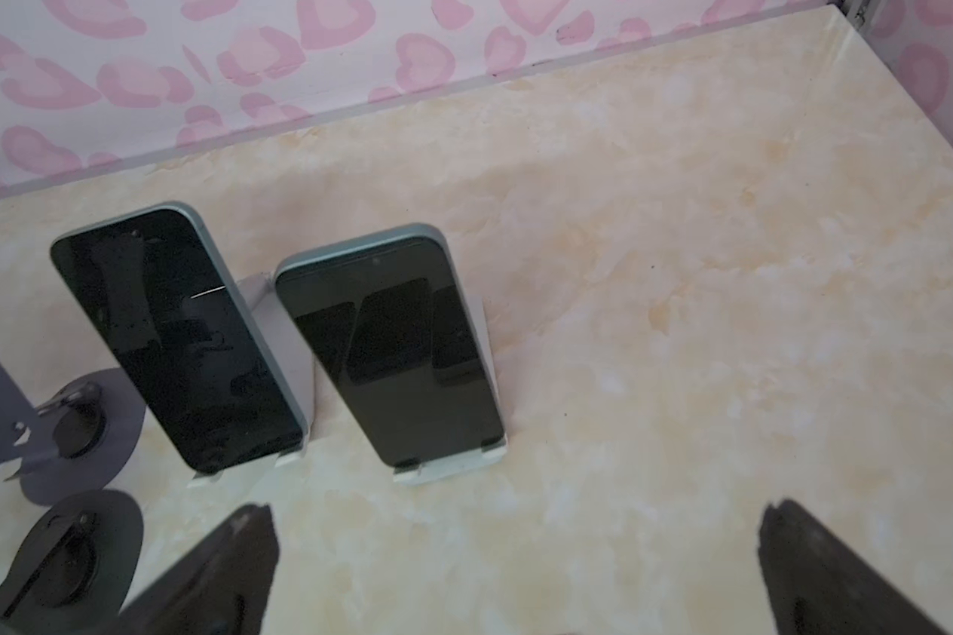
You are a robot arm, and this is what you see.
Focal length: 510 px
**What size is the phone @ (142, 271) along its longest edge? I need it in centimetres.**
14.4 centimetres.

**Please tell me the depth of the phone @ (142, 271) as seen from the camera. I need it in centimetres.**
24.7 centimetres.

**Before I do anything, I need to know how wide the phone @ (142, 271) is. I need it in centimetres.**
7.4 centimetres.

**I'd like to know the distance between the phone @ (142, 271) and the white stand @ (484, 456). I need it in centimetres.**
19.6 centimetres.

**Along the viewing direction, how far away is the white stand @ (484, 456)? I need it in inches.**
11.2 inches.

